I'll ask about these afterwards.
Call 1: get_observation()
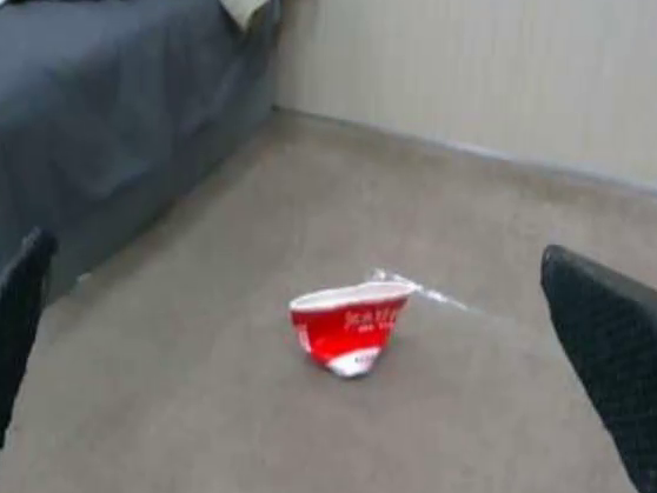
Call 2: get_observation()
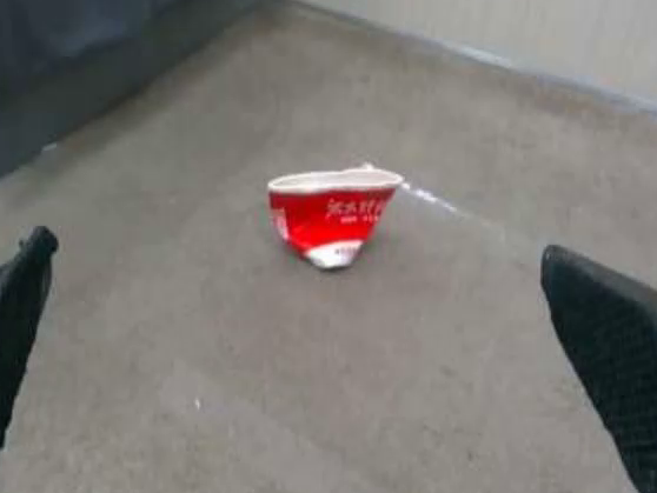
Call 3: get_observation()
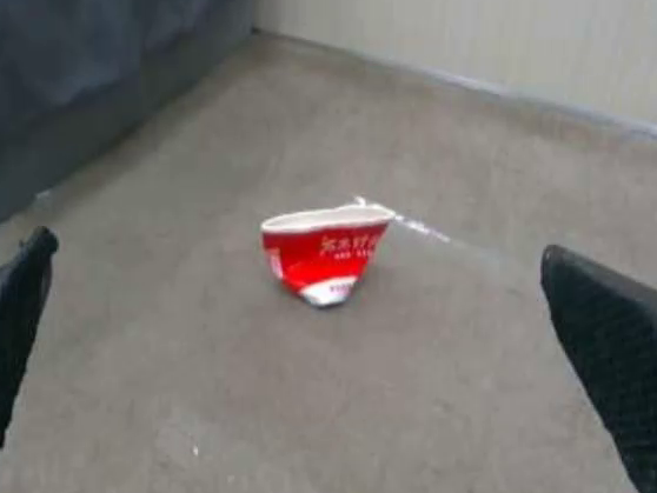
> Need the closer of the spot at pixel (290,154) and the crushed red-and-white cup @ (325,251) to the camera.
the crushed red-and-white cup @ (325,251)
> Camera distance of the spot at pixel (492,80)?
1.140 m
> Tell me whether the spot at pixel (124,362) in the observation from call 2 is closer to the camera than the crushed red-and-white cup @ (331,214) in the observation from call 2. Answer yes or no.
yes
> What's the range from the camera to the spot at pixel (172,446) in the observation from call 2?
0.508 m
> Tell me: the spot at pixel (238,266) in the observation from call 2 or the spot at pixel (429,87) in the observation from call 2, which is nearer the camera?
the spot at pixel (238,266) in the observation from call 2
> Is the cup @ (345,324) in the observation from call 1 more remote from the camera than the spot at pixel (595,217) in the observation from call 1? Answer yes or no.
no
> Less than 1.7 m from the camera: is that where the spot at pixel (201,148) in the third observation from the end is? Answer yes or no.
yes
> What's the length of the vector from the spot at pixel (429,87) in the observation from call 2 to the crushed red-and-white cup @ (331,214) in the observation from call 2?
0.449 m
